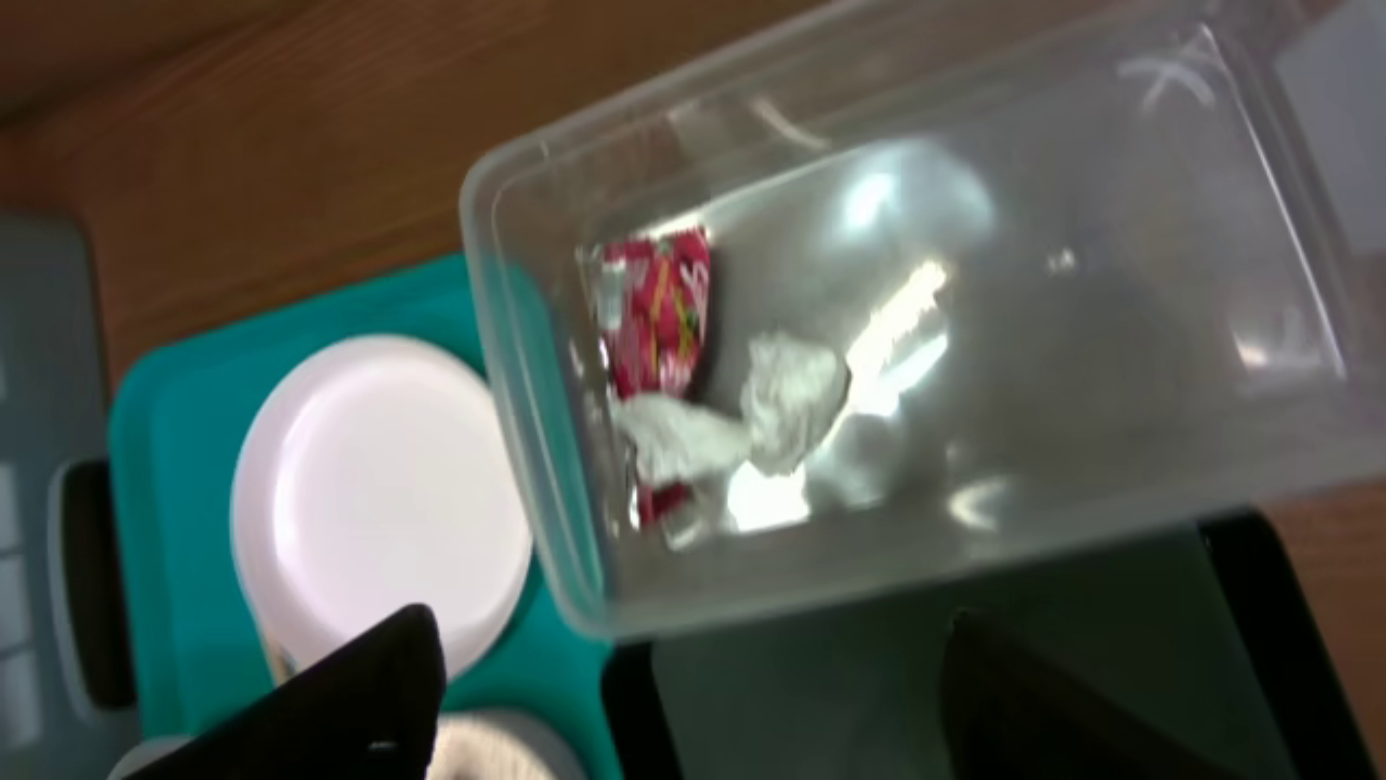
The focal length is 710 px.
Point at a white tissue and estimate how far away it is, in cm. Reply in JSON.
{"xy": [696, 445], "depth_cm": 29.2}
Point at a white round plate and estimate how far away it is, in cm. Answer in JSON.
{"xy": [377, 512], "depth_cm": 38.2}
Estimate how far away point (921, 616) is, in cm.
31.0
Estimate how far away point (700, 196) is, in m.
0.337
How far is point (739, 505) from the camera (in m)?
0.333
